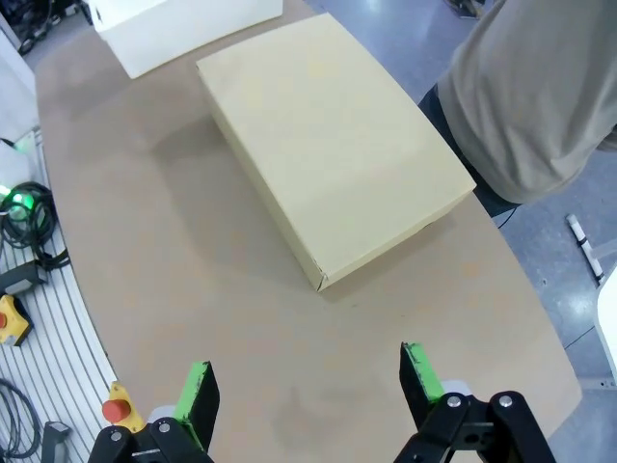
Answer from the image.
> At what distance from the camera does point column 326, row 289 appear?
approximately 44.0 cm
> the depth at point column 502, row 378?
approximately 37.7 cm
> Tell me whether point column 60, row 57 is closer to the camera than point column 174, row 447.
no
> Point column 337, row 58 is how far from point column 174, row 447?
approximately 42.2 cm
> Find the distance between point column 477, row 342 and the camera.
approximately 39.4 cm
